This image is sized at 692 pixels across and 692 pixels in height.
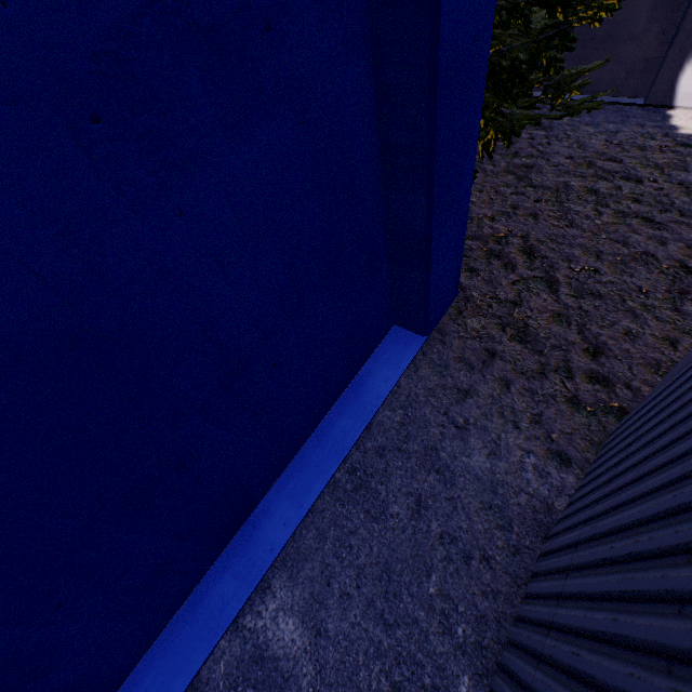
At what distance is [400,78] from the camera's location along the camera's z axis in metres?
2.47

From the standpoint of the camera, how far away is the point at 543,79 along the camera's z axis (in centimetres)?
552

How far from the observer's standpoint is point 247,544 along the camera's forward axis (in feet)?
11.8

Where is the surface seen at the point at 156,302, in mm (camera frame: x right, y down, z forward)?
(-1048, -242, 1910)

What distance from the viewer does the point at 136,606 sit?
2.82 metres

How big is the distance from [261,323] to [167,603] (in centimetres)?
275

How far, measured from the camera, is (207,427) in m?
2.64

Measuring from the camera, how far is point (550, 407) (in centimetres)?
394

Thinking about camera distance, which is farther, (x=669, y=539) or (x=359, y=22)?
(x=359, y=22)

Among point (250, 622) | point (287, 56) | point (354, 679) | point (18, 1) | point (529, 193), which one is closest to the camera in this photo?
point (18, 1)

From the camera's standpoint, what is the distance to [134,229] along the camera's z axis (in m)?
1.67

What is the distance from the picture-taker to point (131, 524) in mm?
2420

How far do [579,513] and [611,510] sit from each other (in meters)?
0.75

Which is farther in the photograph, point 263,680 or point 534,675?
point 263,680

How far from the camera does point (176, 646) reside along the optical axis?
10.5 feet

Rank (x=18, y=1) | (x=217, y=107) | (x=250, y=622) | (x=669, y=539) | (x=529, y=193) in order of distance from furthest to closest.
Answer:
(x=529, y=193)
(x=250, y=622)
(x=217, y=107)
(x=669, y=539)
(x=18, y=1)

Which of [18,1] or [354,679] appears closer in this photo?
[18,1]

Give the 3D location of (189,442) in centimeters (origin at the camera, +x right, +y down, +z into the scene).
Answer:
(-116, 72, 256)

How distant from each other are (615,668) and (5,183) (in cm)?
298

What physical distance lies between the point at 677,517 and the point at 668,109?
9.32 metres

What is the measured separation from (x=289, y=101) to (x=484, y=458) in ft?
12.0

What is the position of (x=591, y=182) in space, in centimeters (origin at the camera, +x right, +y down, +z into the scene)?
(433, -288, 609)

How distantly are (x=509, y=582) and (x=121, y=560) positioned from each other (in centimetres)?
319
